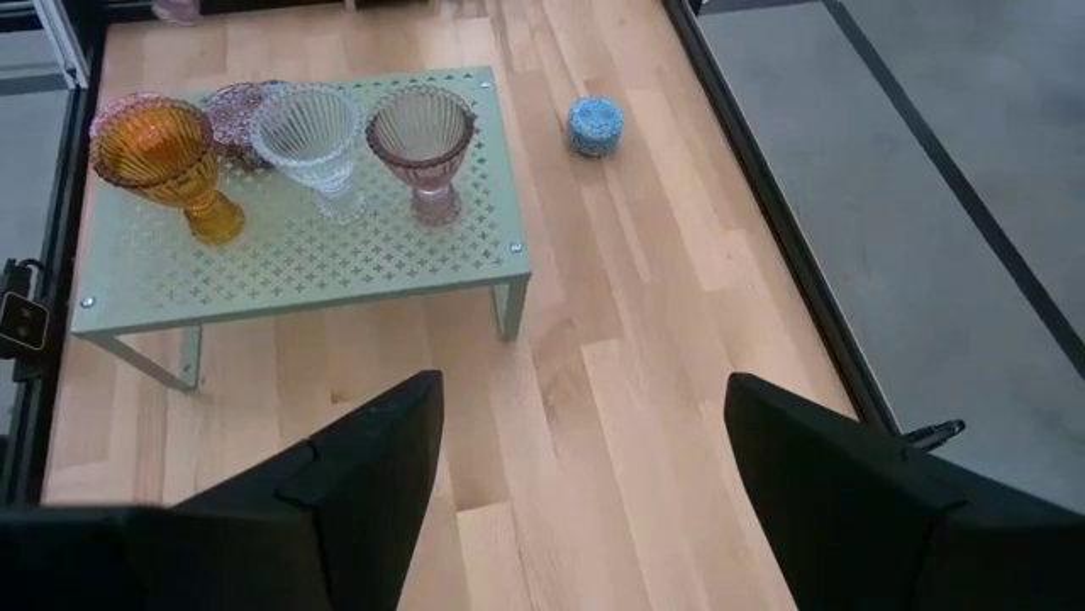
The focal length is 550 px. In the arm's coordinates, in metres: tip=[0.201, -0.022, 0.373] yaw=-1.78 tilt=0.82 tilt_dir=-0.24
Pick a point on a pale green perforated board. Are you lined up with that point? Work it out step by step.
Pale green perforated board: pixel (160, 280)
Where the gripper would land if lowered vertically: (534, 535)
Error right in the image ≈ -0.272 m
Error up in the image ≈ 0.155 m
Image right, in the arm's axes = (cos(yaw), sin(yaw)) = (cos(-1.78), sin(-1.78)) = (-0.208, -0.978)
Image up, in the arm's axes = (-sin(yaw), cos(yaw)) = (0.978, -0.208)
Move = error right × image right + error up × image up = -0.272 × (-0.208, -0.978) + 0.155 × (0.978, -0.208) = (0.208, 0.234) m
New position = tip + move = (0.201, -0.022) + (0.208, 0.234) = (0.409, 0.212) m
Distance to move = √(0.208² + 0.234²) = 0.313 m
Lined up (within 0.02 m)? 0.313 ≥ 0.02, so no
